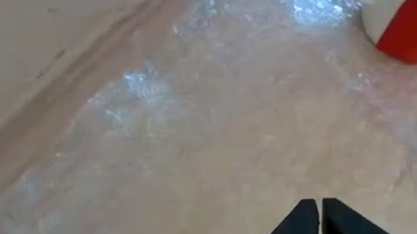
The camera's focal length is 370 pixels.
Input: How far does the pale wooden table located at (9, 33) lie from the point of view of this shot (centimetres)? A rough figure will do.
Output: The pale wooden table located at (9, 33) sits 20 centimetres from the camera.
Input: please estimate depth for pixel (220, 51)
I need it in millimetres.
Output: In camera coordinates, pixel (220, 51) has a depth of 208 millimetres.
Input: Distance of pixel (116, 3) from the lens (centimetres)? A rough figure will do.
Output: Pixel (116, 3) sits 22 centimetres from the camera.
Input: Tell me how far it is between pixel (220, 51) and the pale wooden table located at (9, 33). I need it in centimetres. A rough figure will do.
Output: The segment joining pixel (220, 51) and the pale wooden table located at (9, 33) has a length of 10 centimetres.
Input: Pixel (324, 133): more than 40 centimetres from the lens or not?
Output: No.
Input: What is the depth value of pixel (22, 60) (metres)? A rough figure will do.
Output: The range from the camera to pixel (22, 60) is 0.19 metres.
